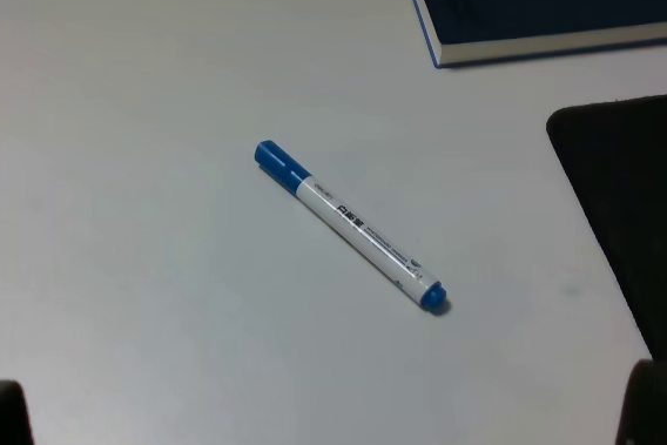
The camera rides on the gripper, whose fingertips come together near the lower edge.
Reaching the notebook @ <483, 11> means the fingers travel 4.8 in right, 1.4 in up and 15.6 in forward.
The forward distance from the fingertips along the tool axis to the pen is 9.8 in.
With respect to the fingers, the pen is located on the right.
